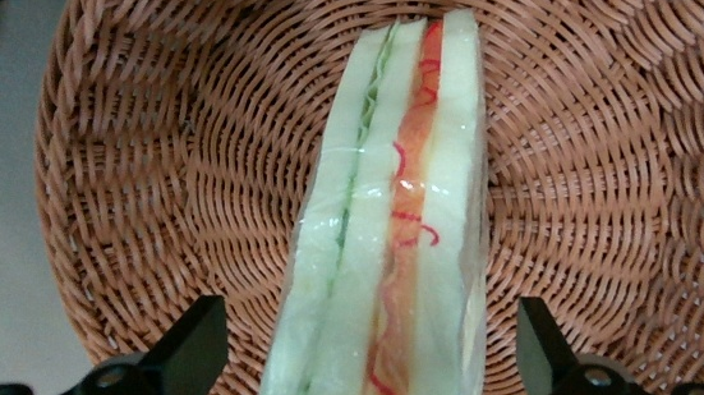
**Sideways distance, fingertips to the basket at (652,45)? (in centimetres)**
right 10.1 cm

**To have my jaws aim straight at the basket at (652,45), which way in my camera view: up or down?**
up

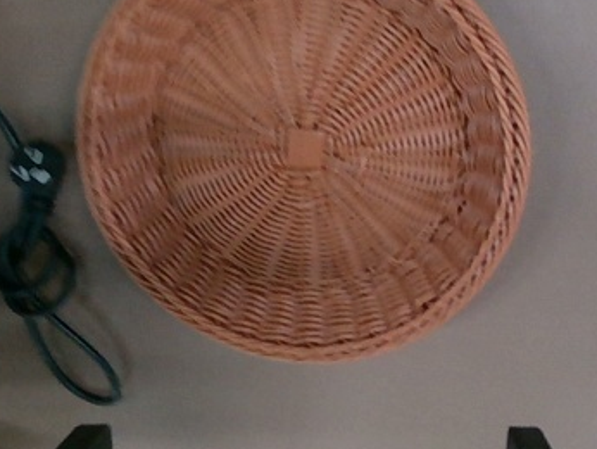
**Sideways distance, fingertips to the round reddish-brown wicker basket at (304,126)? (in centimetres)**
left 2.9 cm

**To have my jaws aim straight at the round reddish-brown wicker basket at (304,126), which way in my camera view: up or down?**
up

